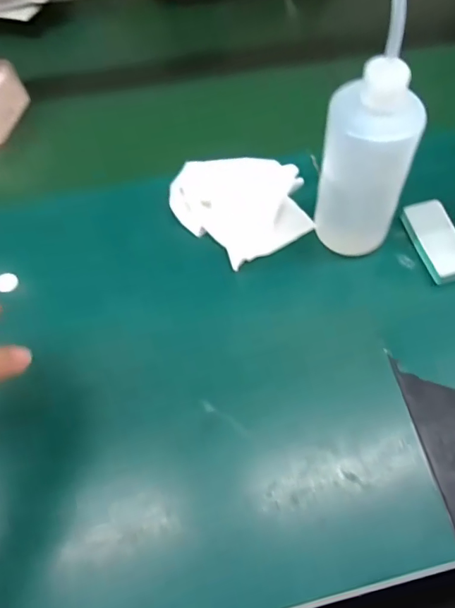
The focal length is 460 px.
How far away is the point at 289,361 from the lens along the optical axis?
0.45 meters

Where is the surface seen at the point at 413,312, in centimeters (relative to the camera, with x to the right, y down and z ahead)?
(18.6, 1.2, 43.8)

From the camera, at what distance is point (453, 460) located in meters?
0.35

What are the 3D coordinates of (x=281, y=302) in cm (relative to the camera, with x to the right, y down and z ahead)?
(5.8, 0.3, 46.0)

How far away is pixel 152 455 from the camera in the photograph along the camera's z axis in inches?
18.82

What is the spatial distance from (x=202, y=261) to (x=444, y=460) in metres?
0.29

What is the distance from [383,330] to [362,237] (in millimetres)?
95

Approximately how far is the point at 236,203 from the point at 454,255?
0.23 m

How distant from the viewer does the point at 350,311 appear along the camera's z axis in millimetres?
450

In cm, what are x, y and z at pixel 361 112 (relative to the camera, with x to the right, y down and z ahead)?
(10.5, -14.0, 35.8)

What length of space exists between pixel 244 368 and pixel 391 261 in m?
0.19

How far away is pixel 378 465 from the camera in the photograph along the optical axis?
0.36 metres

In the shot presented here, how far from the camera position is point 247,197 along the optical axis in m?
0.51

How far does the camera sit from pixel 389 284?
0.45 meters

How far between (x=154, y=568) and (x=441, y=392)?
33.5 cm

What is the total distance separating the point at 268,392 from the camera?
45.4cm

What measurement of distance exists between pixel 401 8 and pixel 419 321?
0.25 meters

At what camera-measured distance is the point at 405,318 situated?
0.44 metres
